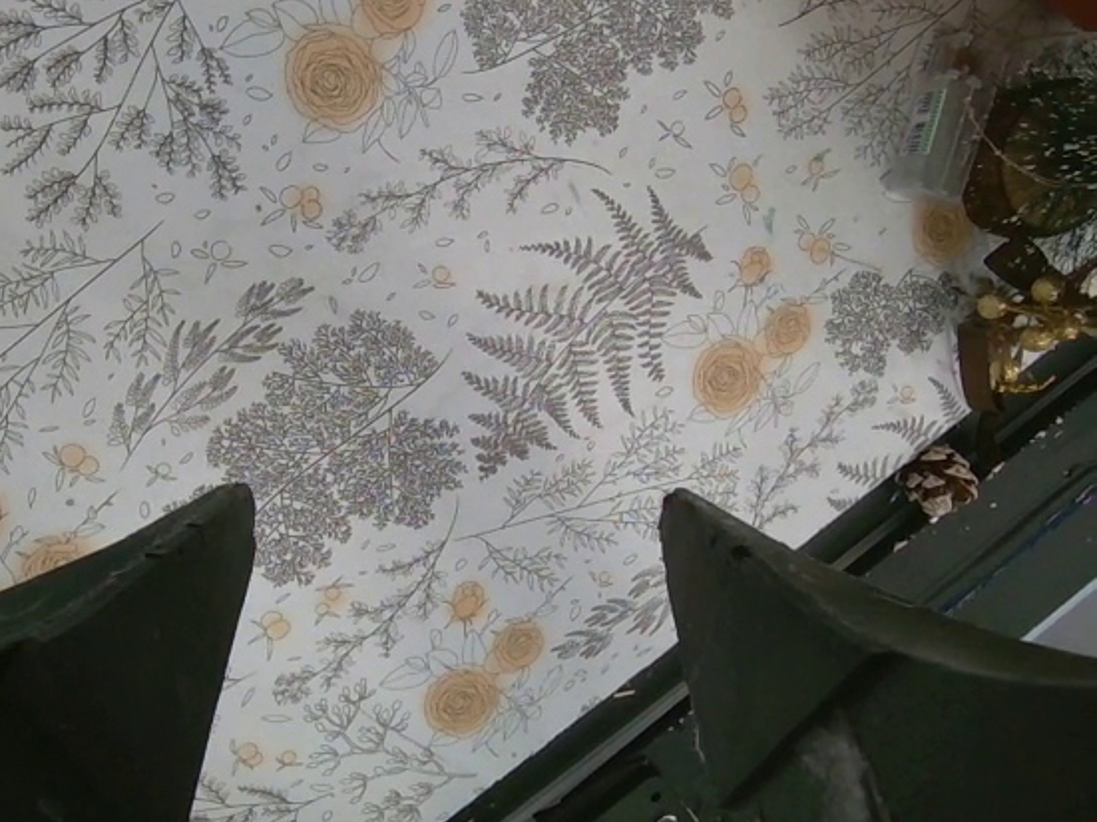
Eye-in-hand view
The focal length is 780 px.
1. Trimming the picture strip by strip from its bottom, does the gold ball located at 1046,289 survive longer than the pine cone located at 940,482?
yes
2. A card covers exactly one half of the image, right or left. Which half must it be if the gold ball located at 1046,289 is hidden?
right
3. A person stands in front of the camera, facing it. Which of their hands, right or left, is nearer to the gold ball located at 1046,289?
left
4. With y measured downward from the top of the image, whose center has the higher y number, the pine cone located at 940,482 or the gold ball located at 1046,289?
the pine cone
